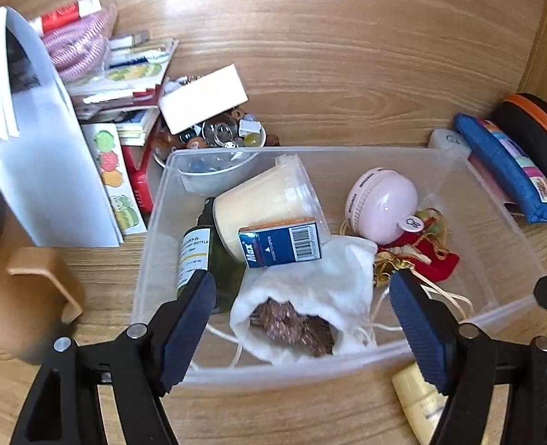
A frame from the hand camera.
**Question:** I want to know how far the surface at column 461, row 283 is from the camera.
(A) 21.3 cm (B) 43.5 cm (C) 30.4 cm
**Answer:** A

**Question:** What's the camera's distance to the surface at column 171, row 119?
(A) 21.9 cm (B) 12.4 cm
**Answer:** A

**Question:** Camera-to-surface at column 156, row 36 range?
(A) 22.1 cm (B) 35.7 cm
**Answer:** A

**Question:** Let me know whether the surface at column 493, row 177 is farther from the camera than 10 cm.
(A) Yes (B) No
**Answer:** A

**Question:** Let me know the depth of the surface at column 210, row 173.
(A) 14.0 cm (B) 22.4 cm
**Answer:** B

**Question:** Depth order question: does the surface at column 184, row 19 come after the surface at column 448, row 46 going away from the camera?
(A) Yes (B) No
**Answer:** B

